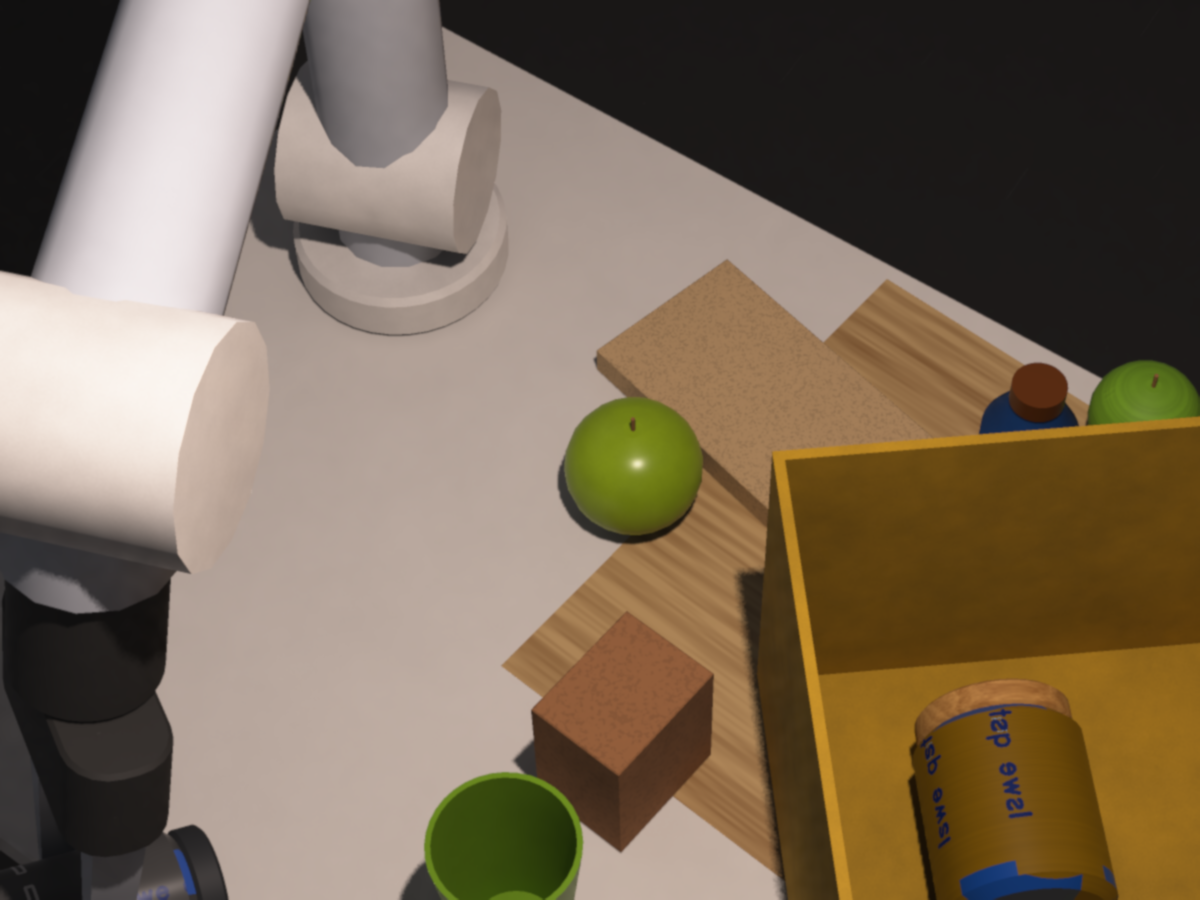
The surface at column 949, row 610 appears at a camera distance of 1.29 m.
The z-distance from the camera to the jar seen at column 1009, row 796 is 1.20 m.
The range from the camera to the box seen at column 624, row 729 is 1.22 m.
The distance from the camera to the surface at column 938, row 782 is 1.22 m.
